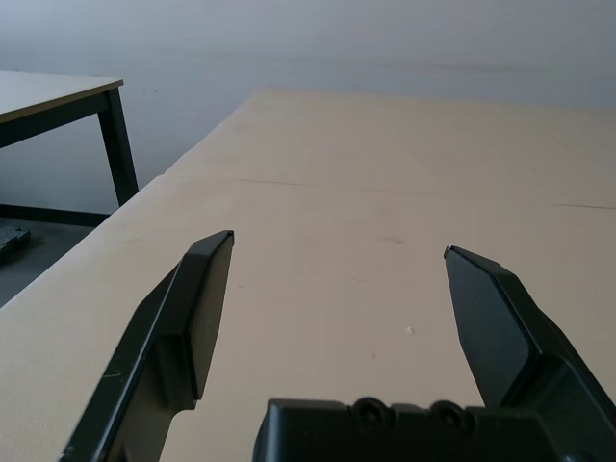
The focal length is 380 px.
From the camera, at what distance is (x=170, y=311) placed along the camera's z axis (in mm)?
82

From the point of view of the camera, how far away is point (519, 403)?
0.09 meters
